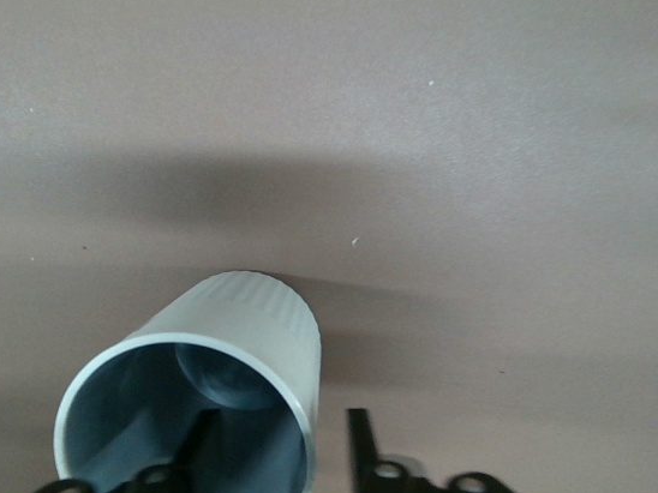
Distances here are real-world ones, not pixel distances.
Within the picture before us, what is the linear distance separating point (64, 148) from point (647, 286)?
277 mm

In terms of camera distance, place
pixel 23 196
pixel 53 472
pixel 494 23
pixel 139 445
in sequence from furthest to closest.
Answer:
pixel 53 472 → pixel 23 196 → pixel 494 23 → pixel 139 445

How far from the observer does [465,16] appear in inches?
7.75

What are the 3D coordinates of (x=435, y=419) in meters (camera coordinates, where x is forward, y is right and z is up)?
(0.231, 0.053, -0.087)

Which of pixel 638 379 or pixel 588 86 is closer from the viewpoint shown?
pixel 588 86

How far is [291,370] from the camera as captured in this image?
0.149 meters

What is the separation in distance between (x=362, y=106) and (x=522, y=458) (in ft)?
0.624

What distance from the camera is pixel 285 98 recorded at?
206 millimetres

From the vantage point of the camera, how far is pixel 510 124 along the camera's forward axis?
8.02 inches

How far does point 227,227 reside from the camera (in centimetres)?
21.8

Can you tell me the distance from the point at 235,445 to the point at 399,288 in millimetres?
101

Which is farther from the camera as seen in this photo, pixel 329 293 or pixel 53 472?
pixel 53 472

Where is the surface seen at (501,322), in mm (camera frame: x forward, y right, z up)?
(220, 81, -36)

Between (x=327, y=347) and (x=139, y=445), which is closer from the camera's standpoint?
(x=139, y=445)

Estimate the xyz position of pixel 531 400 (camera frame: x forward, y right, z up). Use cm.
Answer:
(22.6, 9.9, -7.5)

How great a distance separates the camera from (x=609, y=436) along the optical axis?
8.97 inches

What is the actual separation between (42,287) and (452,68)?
220 mm

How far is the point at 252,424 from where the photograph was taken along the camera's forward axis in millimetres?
209

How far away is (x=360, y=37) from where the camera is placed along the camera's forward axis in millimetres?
200

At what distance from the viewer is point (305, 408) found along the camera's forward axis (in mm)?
140

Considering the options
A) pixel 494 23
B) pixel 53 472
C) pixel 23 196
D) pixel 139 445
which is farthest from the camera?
pixel 53 472

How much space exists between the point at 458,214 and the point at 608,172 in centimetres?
6.6

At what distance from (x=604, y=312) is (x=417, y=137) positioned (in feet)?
0.391
